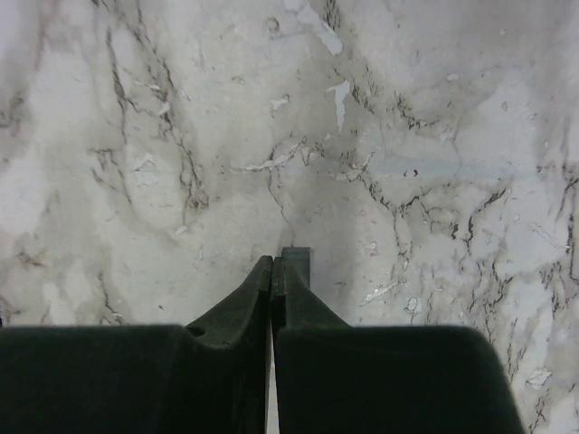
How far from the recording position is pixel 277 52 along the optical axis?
0.477 ft

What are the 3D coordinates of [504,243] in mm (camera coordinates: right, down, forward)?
(92, 11, 153)

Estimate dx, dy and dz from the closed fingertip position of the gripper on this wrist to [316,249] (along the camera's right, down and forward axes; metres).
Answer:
(0.018, -0.004, 0.013)

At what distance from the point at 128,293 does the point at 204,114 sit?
0.318 feet

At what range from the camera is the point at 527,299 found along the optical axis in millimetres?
157

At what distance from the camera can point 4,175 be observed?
0.171 metres

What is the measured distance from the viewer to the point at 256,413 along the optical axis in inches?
2.83

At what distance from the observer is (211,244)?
6.59 inches

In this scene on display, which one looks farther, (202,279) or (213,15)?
(202,279)

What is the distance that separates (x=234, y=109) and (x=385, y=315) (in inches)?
4.53

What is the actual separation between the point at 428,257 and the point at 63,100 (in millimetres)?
179

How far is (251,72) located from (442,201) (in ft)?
0.320

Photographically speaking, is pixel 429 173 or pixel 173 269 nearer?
pixel 429 173

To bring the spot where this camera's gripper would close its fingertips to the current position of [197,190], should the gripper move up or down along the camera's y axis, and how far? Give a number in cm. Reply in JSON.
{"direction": "up", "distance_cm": 3.1}

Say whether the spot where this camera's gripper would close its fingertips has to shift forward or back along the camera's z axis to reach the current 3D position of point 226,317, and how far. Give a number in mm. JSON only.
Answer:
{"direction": "back", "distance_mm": 66}

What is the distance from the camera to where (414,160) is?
0.149 meters

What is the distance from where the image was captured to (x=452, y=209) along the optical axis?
0.152m

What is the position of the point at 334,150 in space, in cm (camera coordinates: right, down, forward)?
(1.8, -2.9, 15.2)

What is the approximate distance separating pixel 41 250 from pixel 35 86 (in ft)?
0.261

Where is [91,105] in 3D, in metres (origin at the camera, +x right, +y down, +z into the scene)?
(-0.090, -0.051, 0.159)

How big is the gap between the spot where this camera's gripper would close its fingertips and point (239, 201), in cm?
3.3

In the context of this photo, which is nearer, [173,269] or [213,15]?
[213,15]

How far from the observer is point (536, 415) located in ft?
0.556

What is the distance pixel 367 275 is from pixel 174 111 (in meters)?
0.113

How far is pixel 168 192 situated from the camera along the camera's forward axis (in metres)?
0.164
